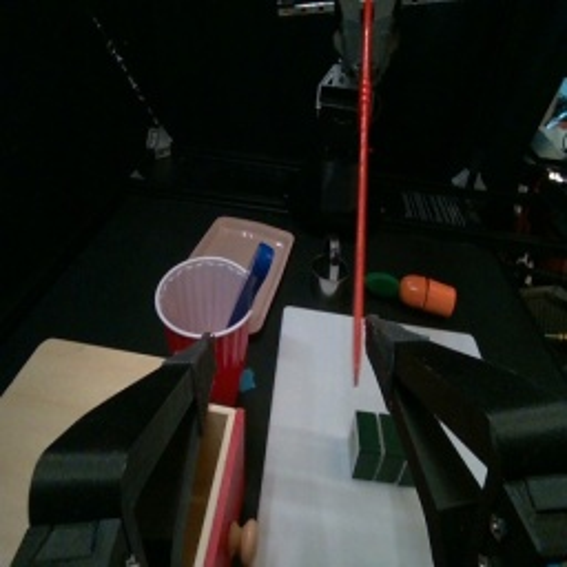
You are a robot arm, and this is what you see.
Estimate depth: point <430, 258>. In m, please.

I'd estimate 0.61 meters.

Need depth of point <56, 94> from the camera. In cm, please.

It's roughly 52 centimeters from the lens.

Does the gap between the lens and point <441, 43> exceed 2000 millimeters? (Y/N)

N

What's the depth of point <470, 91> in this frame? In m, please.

Its depth is about 0.79 meters.

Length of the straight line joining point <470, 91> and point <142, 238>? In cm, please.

Roughly 77 centimeters in a straight line.

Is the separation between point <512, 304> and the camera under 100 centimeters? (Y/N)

Y

